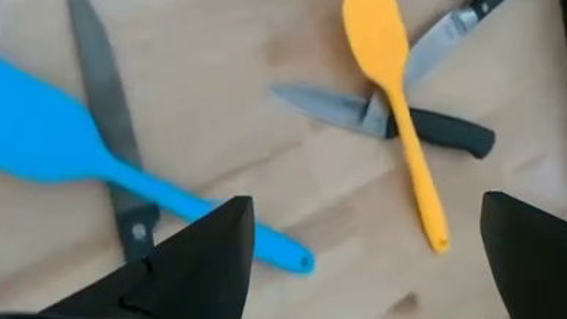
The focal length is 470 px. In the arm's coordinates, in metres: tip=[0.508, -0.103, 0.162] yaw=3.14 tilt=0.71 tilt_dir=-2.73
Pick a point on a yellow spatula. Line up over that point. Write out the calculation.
Yellow spatula: at (389, 79)
Spot straight below the gripper: (146, 146)
Error right in the image ≈ 0.142 m
Error up in the image ≈ 0.033 m
Image right, in the arm's axes = (cos(yaw), sin(yaw)) = (cos(3.14), sin(3.14)) = (-1.000, 0.002)
Image up, in the arm's axes = (-sin(yaw), cos(yaw)) = (-0.002, -1.000)
Move = error right × image right + error up × image up = 0.142 × (-1.000, 0.002) + 0.033 × (-0.002, -1.000) = (-0.142, -0.033) m
New position = tip + move = (0.508, -0.103) + (-0.142, -0.033) = (0.366, -0.136) m
Distance to move = √((-0.142)² + (-0.033)²) = 0.146 m
Lined up to begin with (within 0.02 m)? 0.146 ≥ 0.02, so no
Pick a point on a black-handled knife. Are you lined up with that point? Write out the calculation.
Black-handled knife: at (107, 109)
Spot straight below the gripper: (146, 146)
Error right in the image ≈ -0.018 m
Error up in the image ≈ 0.019 m
Image right, in the arm's axes = (cos(yaw), sin(yaw)) = (cos(3.14), sin(3.14)) = (-1.000, 0.002)
Image up, in the arm's axes = (-sin(yaw), cos(yaw)) = (-0.002, -1.000)
Move = error right × image right + error up × image up = -0.018 × (-1.000, 0.002) + 0.019 × (-0.002, -1.000) = (0.018, -0.019) m
New position = tip + move = (0.508, -0.103) + (0.018, -0.019) = (0.526, -0.122) m
Distance to move = √(0.018² + (-0.019)²) = 0.026 m
Lined up (within 0.02 m)? 0.026 ≥ 0.02, so no
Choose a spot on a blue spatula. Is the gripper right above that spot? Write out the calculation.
Blue spatula: at (24, 130)
Spot straight below the gripper: (146, 146)
Error right in the image ≈ -0.053 m
Error up in the image ≈ 0.012 m
Image right, in the arm's axes = (cos(yaw), sin(yaw)) = (cos(3.14), sin(3.14)) = (-1.000, 0.002)
Image up, in the arm's axes = (-sin(yaw), cos(yaw)) = (-0.002, -1.000)
Move = error right × image right + error up × image up = -0.053 × (-1.000, 0.002) + 0.012 × (-0.002, -1.000) = (0.053, -0.012) m
New position = tip + move = (0.508, -0.103) + (0.053, -0.012) = (0.561, -0.115) m
Distance to move = √(0.053² + (-0.012)²) = 0.054 m
Lined up (within 0.02 m)? 0.054 ≥ 0.02, so no
